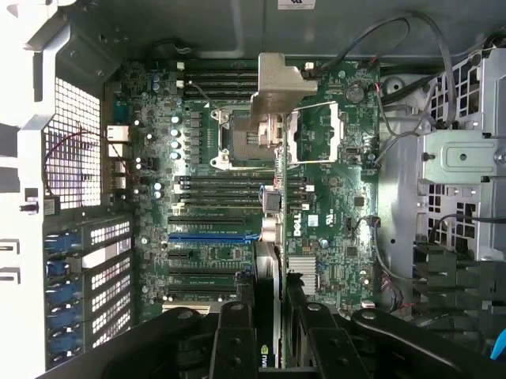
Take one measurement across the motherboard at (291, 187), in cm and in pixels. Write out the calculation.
Actual size ≈ 28.0 cm
Edges: (134, 191), (376, 185)
Apparent size = sqrt((376 - 134)^2 + (191 - 185)^2) = 242 px
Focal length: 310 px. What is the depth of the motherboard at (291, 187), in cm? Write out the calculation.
Distance = focal length * actual size / apparent size = 310 * 28.0 / 242 = 35.9 cm
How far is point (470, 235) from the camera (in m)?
0.294
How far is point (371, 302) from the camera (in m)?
0.361
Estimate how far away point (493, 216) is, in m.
0.280
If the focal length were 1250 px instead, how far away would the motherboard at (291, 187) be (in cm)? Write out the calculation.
Distance = focal length * actual size / apparent size = 1250 * 28.0 / 242 = 144.6 cm
